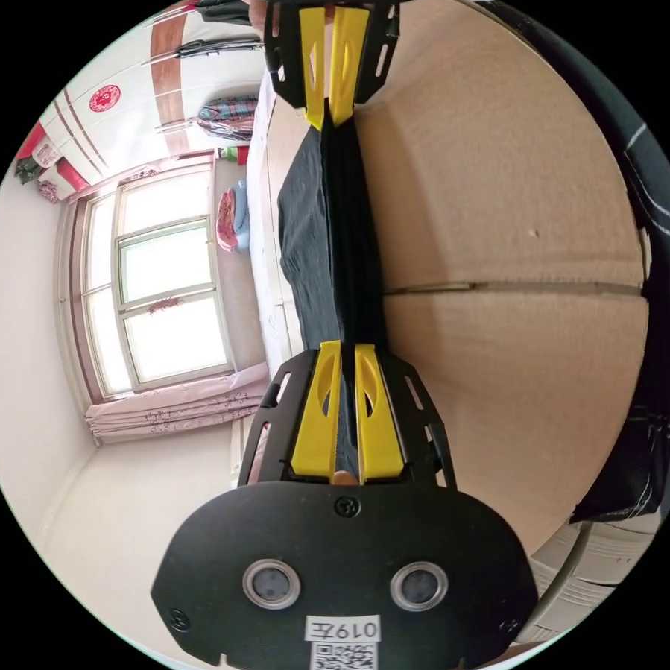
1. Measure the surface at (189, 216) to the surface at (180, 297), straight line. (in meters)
1.5 meters.
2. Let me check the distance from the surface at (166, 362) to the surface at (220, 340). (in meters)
1.2 meters.
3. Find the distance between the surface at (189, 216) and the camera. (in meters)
2.9 meters.
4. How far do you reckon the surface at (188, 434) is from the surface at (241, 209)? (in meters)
3.7 meters.
